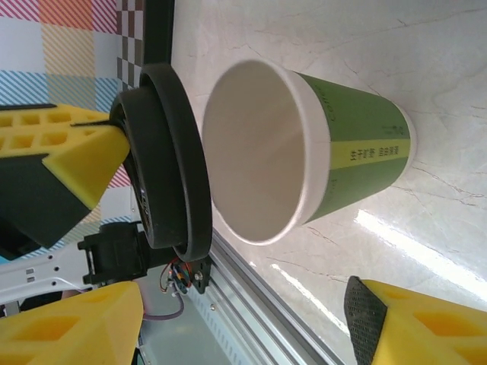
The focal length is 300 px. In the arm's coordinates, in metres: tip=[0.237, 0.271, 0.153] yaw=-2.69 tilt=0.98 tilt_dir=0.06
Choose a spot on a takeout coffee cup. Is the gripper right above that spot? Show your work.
Takeout coffee cup: pixel (358, 144)
Spot straight below the gripper: (442, 220)
Error right in the image ≈ -0.009 m
Error up in the image ≈ 0.046 m
Image right, in the arm's axes = (cos(yaw), sin(yaw)) = (cos(-2.69), sin(-2.69)) = (-0.900, -0.436)
Image up, in the arm's axes = (-sin(yaw), cos(yaw)) = (0.436, -0.900)
Move = error right × image right + error up × image up = -0.009 × (-0.900, -0.436) + 0.046 × (0.436, -0.900) = (0.028, -0.037) m
Goal = tip + move = (0.237, 0.271) + (0.028, -0.037) = (0.265, 0.234) m
Distance to move = √(0.028² + (-0.037)²) = 0.046 m
Lined up (within 0.02 m)? 0.046 ≥ 0.02, so no
